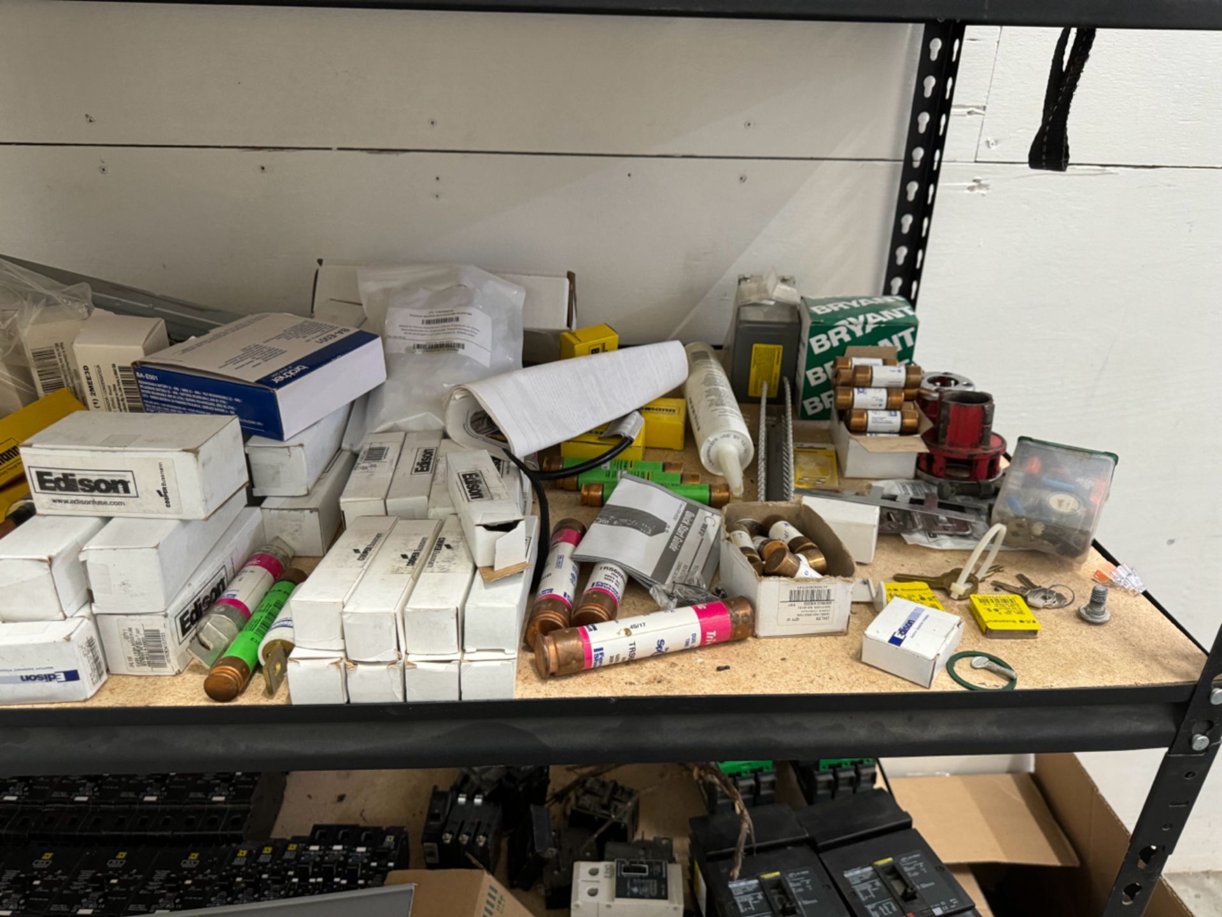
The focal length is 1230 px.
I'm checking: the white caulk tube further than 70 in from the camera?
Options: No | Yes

No

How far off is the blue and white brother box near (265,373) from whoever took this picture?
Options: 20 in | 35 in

35 in

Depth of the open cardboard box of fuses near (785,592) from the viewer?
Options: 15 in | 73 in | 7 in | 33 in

33 in

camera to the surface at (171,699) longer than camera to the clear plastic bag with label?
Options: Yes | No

No

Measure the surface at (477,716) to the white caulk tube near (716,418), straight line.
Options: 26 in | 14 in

14 in

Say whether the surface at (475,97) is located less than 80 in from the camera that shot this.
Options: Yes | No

Yes

